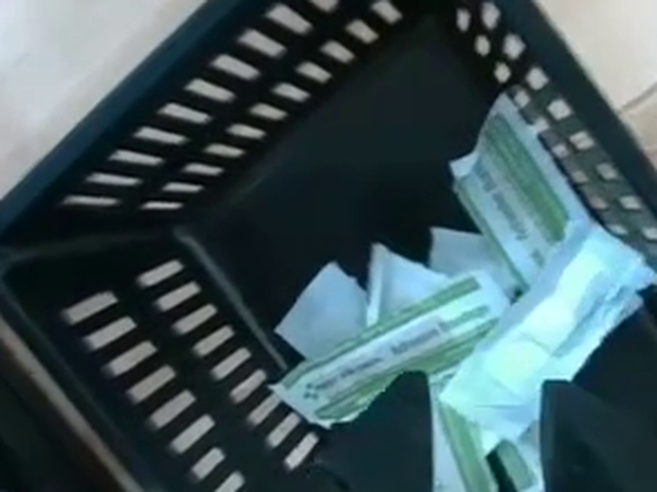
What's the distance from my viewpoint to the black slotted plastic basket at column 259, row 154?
6.8 inches from the camera.
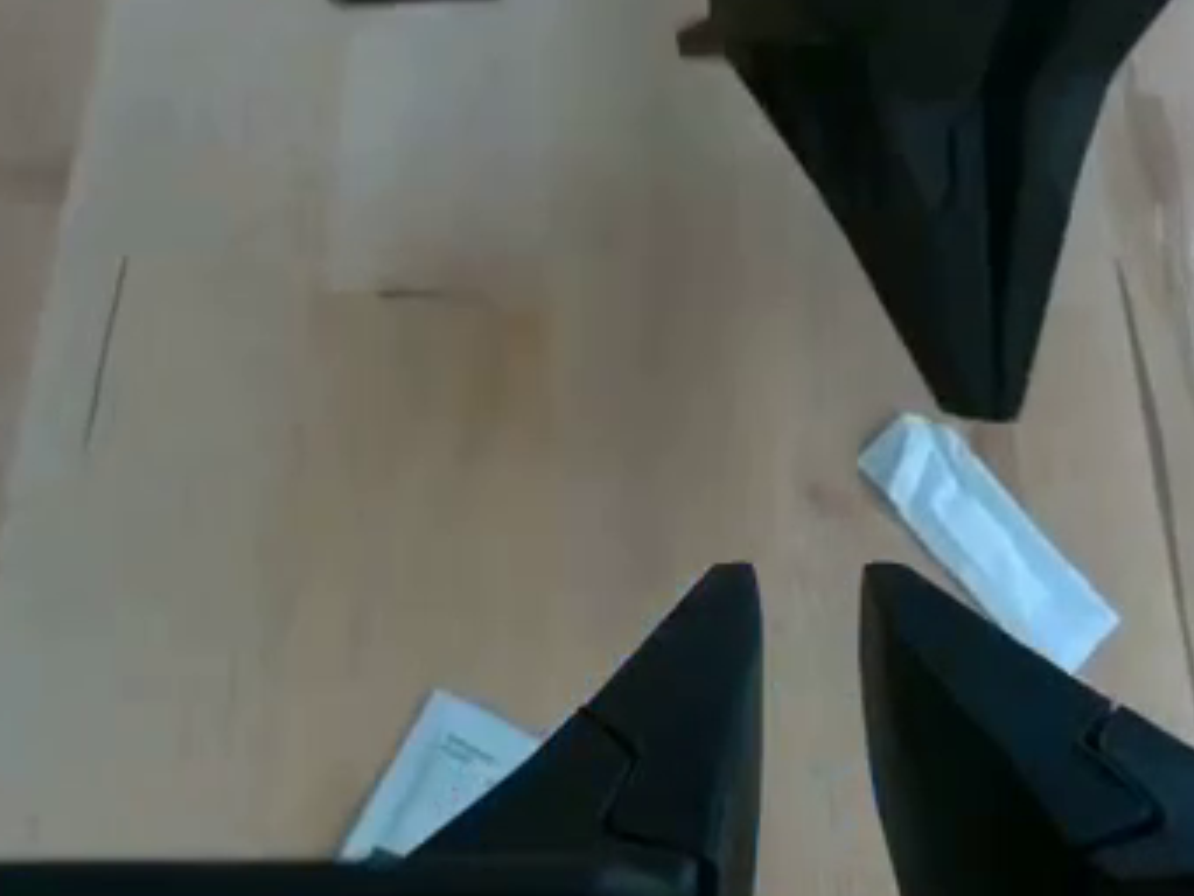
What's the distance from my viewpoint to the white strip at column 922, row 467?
9.2 inches from the camera.
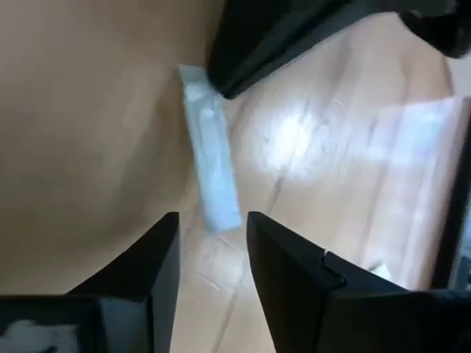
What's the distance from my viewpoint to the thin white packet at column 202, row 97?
4.8 inches from the camera.
